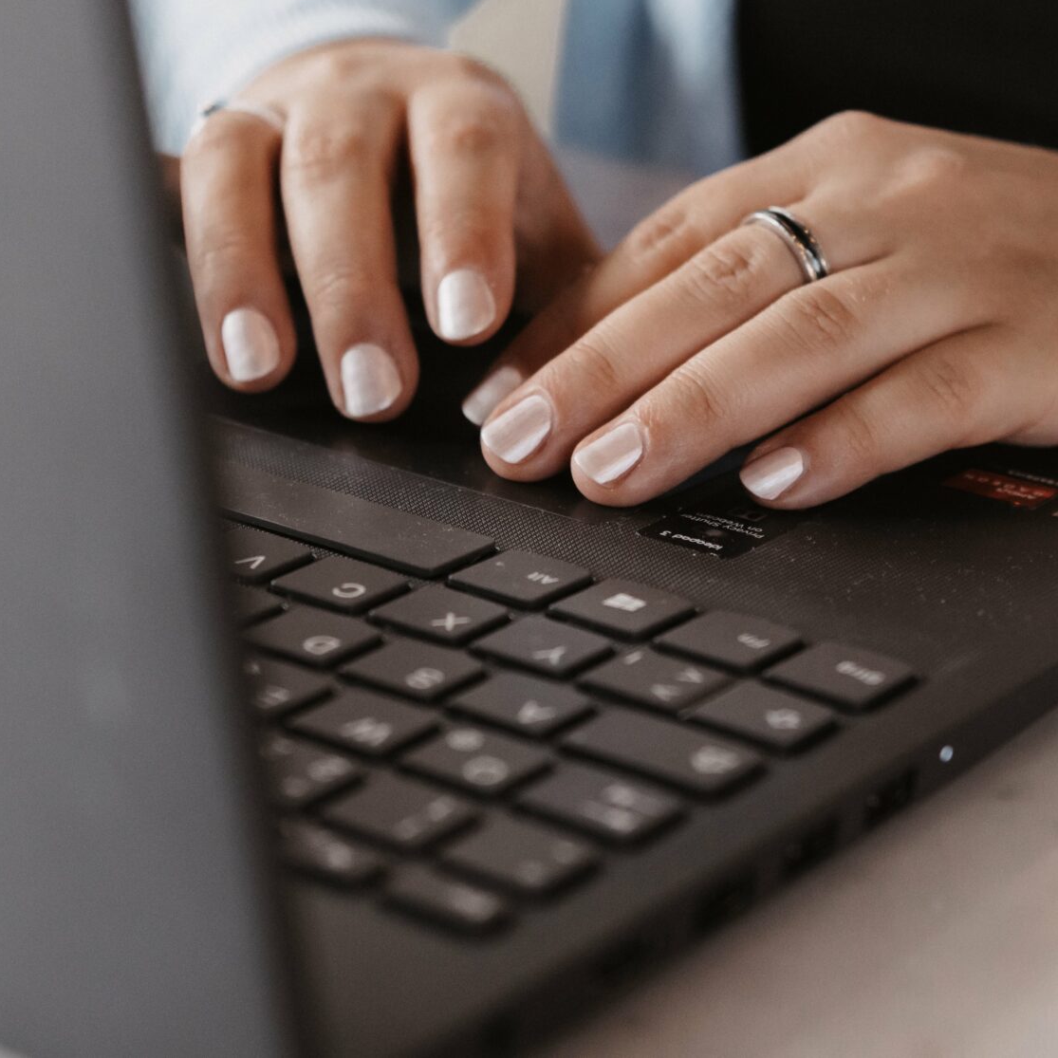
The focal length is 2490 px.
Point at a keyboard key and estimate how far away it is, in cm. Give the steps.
Position in the image: (355, 527)
Edges: (224, 486), (486, 556)
Apparent span = √((486 − 224)² + (556 − 486)²) = 271 px
Real span ≈ 5.5 cm
Distance = focal length × real span / apparent span = 2490 × 5.5 / 271 = 50.5 cm
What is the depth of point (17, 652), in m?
0.333
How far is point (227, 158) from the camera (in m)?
0.659
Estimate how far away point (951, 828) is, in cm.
44.4
